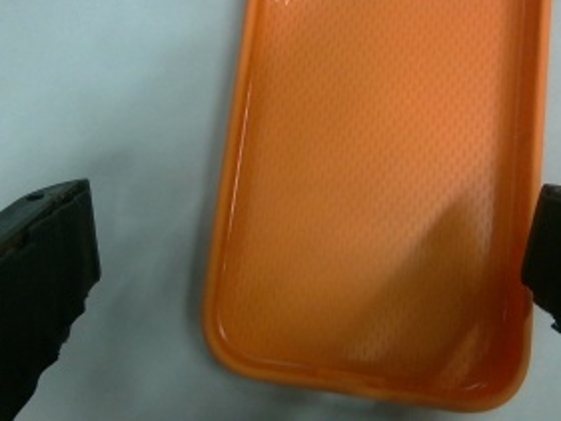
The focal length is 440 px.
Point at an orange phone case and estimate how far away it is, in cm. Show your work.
Location: (368, 298)
Endpoints: (225, 159), (538, 178)
Apparent size = √((538 - 225)² + (178 - 159)²) = 314 px
Actual size ≈ 7.8 cm
Distance = focal length × actual size / apparent size = 440 × 7.8 / 314 = 10.9 cm
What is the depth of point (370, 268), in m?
0.109
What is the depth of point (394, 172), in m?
0.112
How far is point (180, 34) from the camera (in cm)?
12.5
